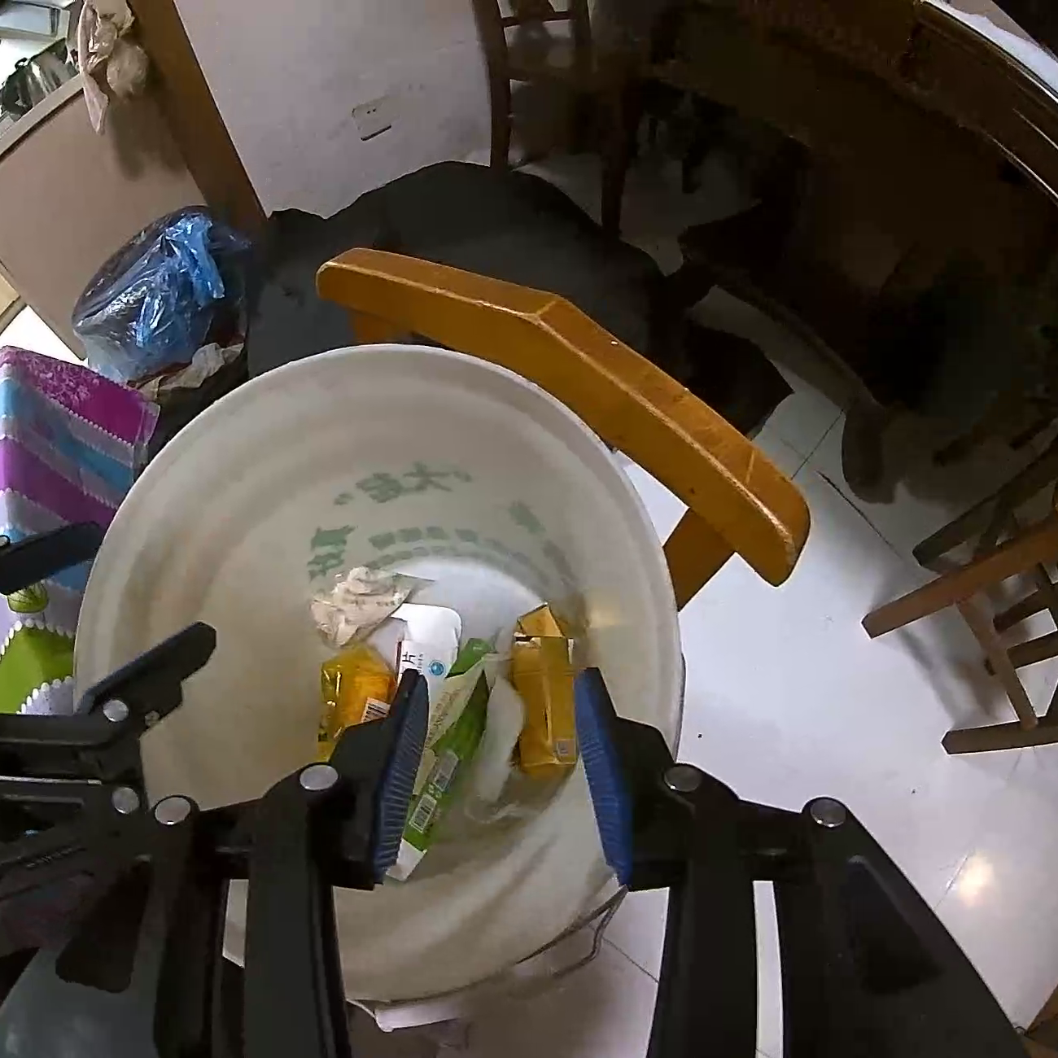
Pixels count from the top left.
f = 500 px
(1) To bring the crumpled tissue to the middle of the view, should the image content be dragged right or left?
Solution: right
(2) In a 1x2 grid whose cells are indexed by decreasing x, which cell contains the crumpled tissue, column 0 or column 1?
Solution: column 1
